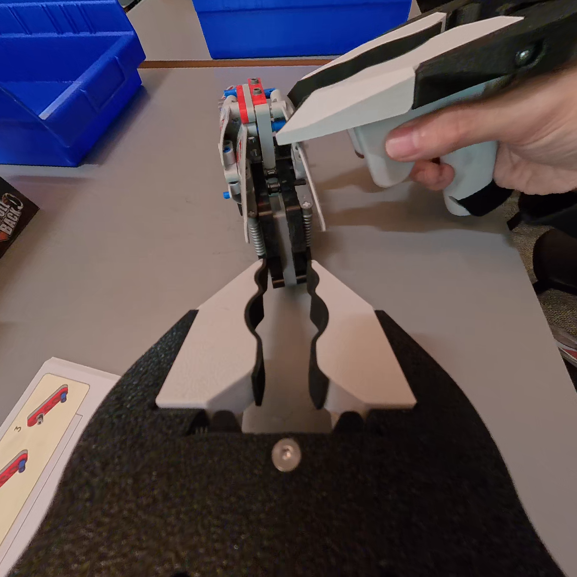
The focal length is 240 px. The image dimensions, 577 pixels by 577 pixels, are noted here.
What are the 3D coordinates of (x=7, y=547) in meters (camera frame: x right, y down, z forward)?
(-0.142, 0.131, 0.123)

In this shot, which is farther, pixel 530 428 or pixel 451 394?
pixel 530 428

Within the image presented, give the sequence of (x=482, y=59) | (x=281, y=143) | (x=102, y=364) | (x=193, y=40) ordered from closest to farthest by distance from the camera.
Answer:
(x=482, y=59) → (x=281, y=143) → (x=102, y=364) → (x=193, y=40)

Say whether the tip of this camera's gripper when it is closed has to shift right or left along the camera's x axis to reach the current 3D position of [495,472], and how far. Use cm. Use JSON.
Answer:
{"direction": "right", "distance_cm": 4.3}

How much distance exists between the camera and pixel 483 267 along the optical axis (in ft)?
0.61

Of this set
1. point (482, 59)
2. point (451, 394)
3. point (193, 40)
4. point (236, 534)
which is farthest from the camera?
point (193, 40)

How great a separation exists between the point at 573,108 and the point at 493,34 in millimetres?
51

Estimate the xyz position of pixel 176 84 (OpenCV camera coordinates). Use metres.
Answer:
(-0.161, -0.292, 0.347)

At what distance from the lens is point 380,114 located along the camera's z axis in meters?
0.11

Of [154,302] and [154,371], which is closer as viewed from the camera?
[154,371]

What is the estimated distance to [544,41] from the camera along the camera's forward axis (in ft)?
0.28

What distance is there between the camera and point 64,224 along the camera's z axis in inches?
9.00

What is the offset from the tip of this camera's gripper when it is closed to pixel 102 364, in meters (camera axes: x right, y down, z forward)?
(-0.127, 0.066, 0.013)

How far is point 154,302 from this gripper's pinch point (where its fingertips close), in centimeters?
11.1

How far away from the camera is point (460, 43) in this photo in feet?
0.31

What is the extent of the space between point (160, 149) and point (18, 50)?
0.29 meters

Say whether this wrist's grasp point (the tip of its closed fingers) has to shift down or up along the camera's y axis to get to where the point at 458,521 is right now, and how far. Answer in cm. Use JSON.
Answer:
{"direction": "down", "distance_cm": 5.4}

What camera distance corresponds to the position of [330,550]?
0.04 m

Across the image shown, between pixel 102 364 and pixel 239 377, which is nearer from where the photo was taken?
pixel 239 377

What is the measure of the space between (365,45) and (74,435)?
285 millimetres

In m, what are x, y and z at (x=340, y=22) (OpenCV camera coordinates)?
(0.071, -0.365, 0.333)

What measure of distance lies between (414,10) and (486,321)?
58.8 cm

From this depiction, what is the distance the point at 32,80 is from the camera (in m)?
0.36

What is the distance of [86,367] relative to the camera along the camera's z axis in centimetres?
16.5

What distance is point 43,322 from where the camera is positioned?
0.18m

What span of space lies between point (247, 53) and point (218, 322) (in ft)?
1.54

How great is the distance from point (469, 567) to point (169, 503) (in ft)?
0.16
